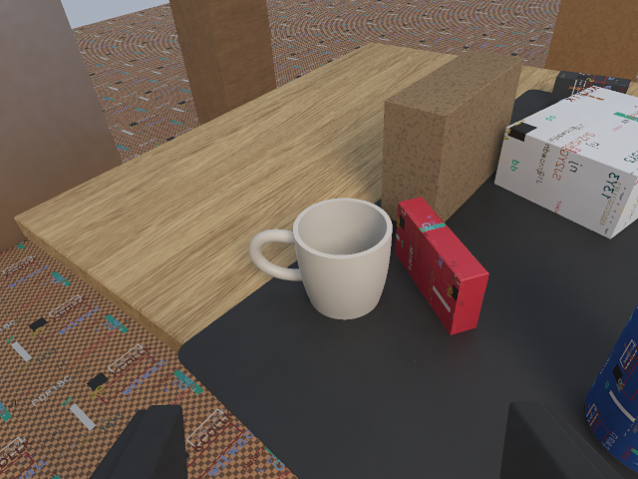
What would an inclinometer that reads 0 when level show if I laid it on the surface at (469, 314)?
Approx. 90 degrees.

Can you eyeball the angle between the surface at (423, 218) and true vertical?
Approx. 90 degrees.

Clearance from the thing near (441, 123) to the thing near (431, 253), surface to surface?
Approx. 0.9 inches.

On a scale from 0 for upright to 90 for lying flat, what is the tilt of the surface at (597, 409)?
Approx. 0 degrees.

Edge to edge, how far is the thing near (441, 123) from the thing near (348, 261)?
Approx. 2.7 inches.

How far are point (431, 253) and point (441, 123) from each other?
Approx. 4.1 inches.

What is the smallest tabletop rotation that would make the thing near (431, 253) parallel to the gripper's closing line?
Approx. 75 degrees.

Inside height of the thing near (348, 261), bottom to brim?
Approx. 2.5 inches.

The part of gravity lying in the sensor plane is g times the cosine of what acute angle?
Approx. 39 degrees.

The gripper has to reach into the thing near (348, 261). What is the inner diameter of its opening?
Approx. 2.5 inches.

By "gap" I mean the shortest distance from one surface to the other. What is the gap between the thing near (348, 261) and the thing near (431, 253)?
Approx. 0.9 inches.

